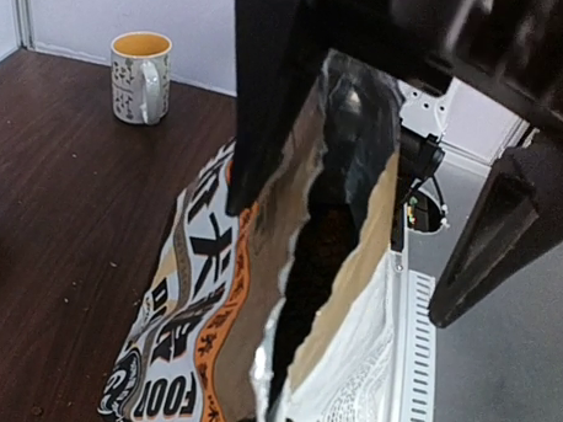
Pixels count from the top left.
Of the surface at (27,100) and the surface at (90,195), which has the smaller depth? Reply in plain English.
Answer: Comparing the surface at (27,100) with the surface at (90,195), the nearer to the camera is the surface at (90,195).
which is deeper the surface at (277,87) or the surface at (198,155)
Reply in plain English.
Answer: Comparing the surface at (277,87) with the surface at (198,155), the object at greater depth is the surface at (198,155).
the surface at (459,276) further from lens than the surface at (526,412)
Answer: no
camera to the surface at (525,203) distance pls
Reply in plain English.
Answer: Seen from the camera, the surface at (525,203) lies at a depth of 10.8 centimetres.
Find the real distance, not the image one, between the surface at (525,203) and the surface at (277,87). Reply in plain English.
Answer: The surface at (525,203) and the surface at (277,87) sit about 8.0 centimetres from each other.
The surface at (526,412) from the surface at (27,100), distance? Reply in plain English.
Answer: In the real scene, the surface at (526,412) and the surface at (27,100) are separated by 85.9 centimetres, point to point.
